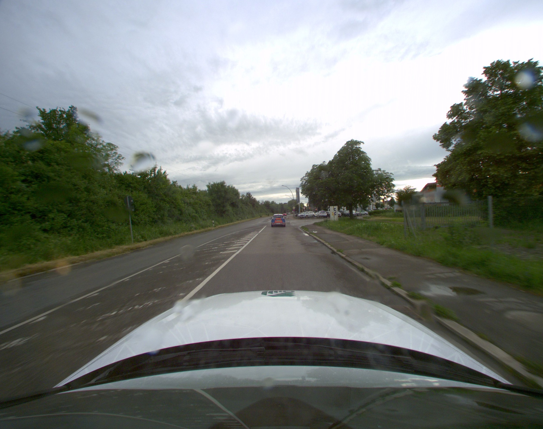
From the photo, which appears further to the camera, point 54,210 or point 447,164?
point 447,164

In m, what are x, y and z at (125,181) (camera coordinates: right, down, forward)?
(-14.89, -3.15, 20.20)

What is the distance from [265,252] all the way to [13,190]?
1330cm

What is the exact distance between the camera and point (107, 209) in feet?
49.0

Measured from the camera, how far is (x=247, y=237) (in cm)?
1346

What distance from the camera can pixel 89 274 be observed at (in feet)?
19.5

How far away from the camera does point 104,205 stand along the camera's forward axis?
14619mm

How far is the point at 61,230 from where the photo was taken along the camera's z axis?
1121 cm

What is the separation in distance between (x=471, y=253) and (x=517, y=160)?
14.0 m

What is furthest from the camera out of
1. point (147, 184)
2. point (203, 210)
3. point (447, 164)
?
point (203, 210)

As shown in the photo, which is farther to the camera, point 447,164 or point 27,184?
point 447,164

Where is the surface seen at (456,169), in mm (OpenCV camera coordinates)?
(14506, -3481, 16247)

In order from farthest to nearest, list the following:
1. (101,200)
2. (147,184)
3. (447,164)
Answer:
(147,184), (447,164), (101,200)

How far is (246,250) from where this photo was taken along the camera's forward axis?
873 cm

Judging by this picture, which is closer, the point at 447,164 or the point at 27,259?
the point at 27,259

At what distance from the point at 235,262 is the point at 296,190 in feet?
198

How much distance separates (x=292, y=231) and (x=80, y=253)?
1316 cm

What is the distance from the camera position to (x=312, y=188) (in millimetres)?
26567

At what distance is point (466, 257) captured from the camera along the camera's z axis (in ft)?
16.4

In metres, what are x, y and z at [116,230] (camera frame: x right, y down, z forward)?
(-10.83, 1.17, 13.85)

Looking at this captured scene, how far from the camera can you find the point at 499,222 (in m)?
14.2

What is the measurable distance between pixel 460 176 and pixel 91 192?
1041 inches

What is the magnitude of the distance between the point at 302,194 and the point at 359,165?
895 centimetres
